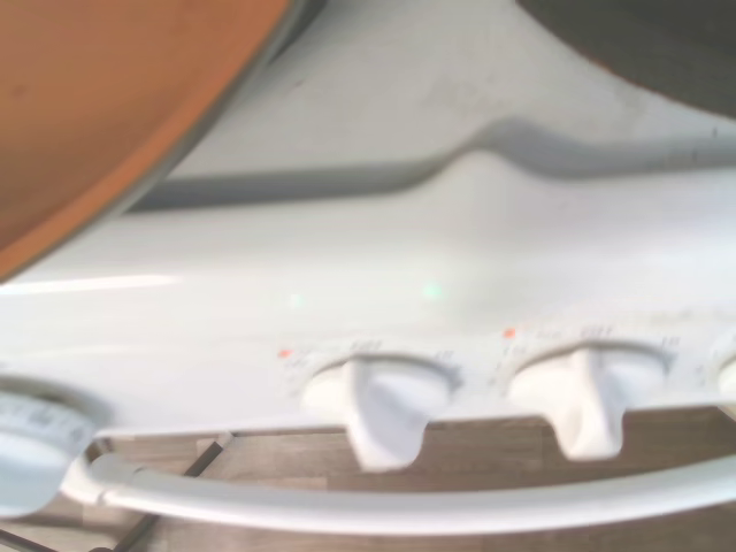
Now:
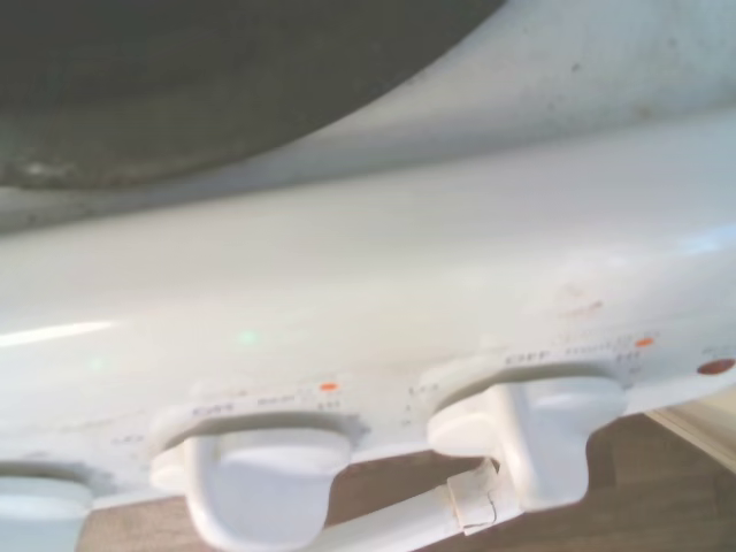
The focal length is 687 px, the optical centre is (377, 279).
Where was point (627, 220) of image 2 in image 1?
out of view
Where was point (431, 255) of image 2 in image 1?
out of view
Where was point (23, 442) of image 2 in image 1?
[700, 323]
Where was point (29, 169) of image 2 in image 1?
out of view
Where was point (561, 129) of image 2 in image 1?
out of view
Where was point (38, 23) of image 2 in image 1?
out of view
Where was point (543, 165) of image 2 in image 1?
out of view
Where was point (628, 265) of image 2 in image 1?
out of view
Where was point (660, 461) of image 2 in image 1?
out of view
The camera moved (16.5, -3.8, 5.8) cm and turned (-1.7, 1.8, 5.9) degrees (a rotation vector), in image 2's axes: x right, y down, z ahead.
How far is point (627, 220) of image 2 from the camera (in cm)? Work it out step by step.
Match in image 1: out of view, so can't triangulate
Estimated depth ≈ 12.0 cm
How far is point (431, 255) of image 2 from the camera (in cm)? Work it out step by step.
Match in image 1: out of view, so can't triangulate
Estimated depth ≈ 11.9 cm
